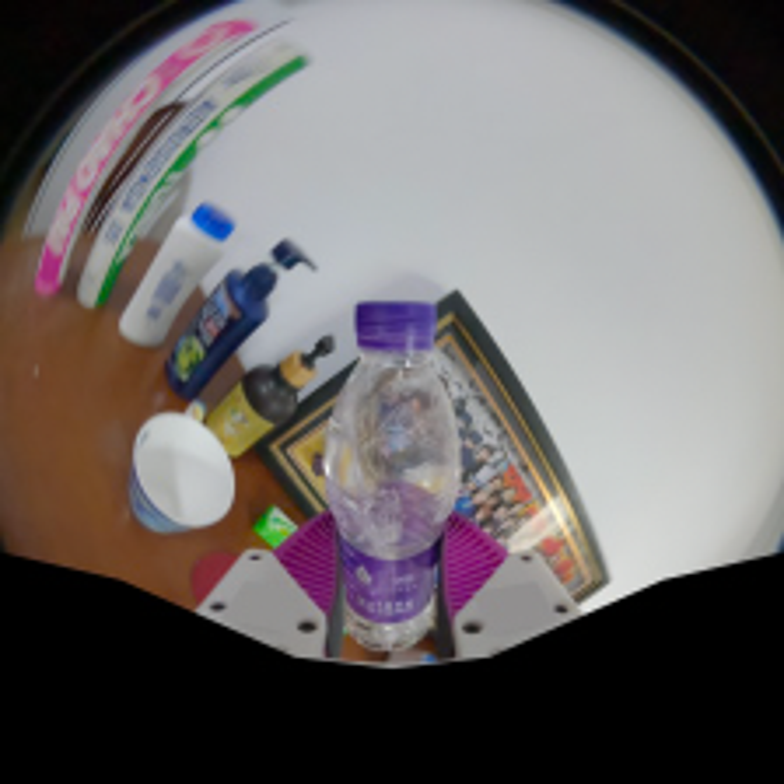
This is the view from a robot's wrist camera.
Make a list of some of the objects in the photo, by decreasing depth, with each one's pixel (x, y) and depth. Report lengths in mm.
- framed picture: [516, 484]; 392 mm
- small green box: [274, 526]; 324 mm
- dark blue pump bottle: [236, 309]; 275 mm
- white bottle: [190, 250]; 245 mm
- white paper cup: [180, 477]; 227 mm

